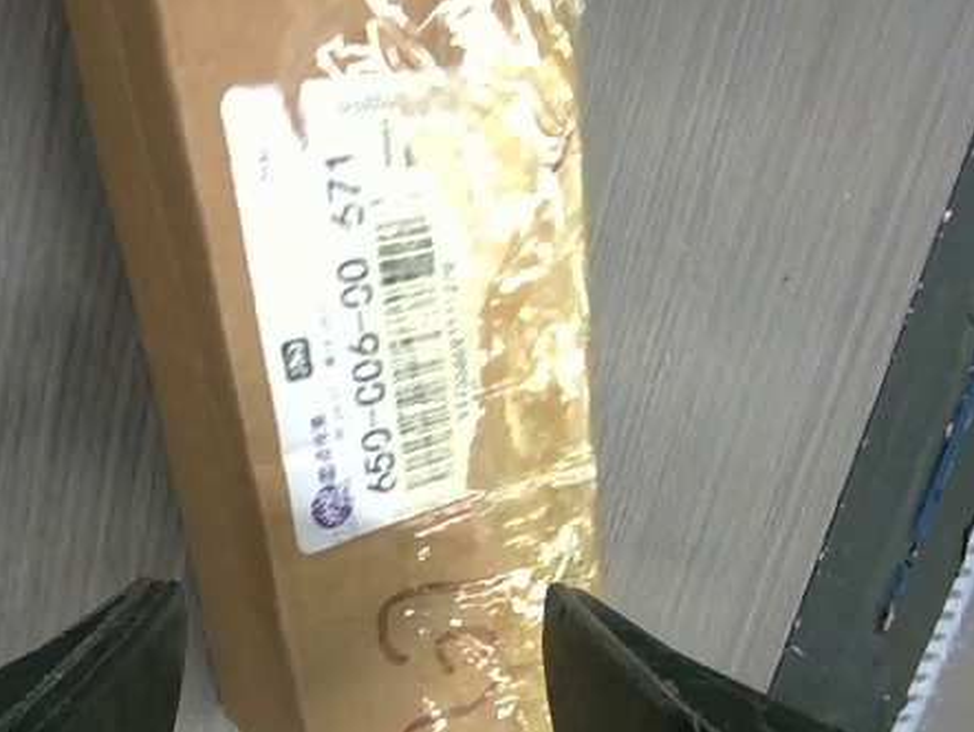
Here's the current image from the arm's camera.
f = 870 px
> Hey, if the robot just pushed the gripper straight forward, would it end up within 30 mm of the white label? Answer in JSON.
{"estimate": false}
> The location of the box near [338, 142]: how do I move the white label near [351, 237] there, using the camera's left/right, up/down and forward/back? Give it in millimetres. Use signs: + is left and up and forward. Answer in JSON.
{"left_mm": 2, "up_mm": 13, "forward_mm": -5}
